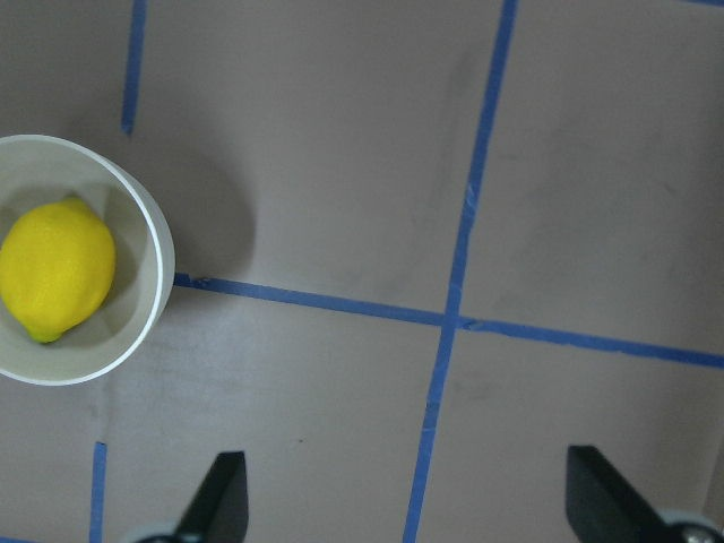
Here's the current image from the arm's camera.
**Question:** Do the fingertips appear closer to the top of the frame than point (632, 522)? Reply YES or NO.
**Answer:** YES

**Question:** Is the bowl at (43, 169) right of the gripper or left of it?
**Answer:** left

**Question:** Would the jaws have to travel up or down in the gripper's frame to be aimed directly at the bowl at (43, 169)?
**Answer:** up

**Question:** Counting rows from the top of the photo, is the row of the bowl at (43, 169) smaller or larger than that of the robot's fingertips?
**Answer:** smaller

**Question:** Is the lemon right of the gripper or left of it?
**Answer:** left

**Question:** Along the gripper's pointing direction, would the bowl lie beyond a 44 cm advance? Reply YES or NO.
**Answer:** NO

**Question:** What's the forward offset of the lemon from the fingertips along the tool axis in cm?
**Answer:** 17.8

